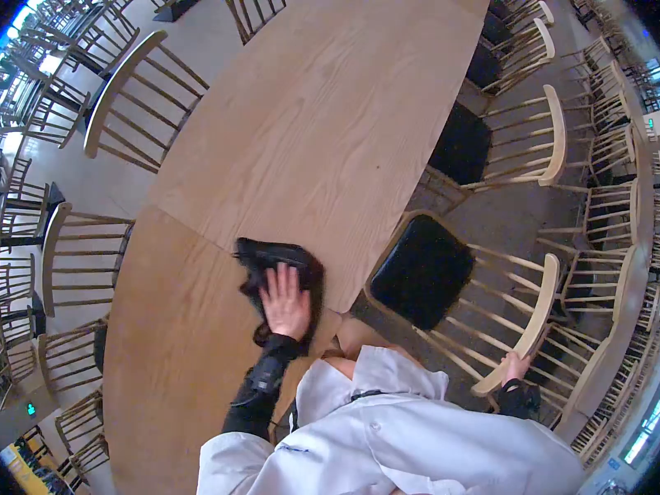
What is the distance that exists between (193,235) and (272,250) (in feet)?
0.667

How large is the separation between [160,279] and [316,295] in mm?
403

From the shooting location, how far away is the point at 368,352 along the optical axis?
0.547m

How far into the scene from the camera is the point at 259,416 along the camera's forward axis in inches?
13.93

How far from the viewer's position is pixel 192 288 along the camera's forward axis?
554mm

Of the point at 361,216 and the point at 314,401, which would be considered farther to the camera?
the point at 361,216

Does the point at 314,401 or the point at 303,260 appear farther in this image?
the point at 303,260

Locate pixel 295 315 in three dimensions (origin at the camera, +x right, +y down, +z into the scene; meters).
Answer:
(-0.076, 0.148, 0.537)

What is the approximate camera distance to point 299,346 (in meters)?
0.544

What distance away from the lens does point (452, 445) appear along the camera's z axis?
6.77 inches

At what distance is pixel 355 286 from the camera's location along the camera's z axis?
568 millimetres

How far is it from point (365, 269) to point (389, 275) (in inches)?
14.48

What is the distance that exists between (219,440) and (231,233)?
1.432ft

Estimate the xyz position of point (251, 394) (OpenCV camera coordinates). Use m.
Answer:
(-0.131, 0.247, 0.360)

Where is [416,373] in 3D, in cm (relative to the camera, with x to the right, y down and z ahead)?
(18.7, 26.9, 47.3)

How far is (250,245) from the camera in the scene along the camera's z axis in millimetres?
561

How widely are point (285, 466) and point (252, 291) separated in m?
0.415

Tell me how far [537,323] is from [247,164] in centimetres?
88.9

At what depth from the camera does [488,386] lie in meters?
0.489

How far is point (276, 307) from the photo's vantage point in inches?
21.23
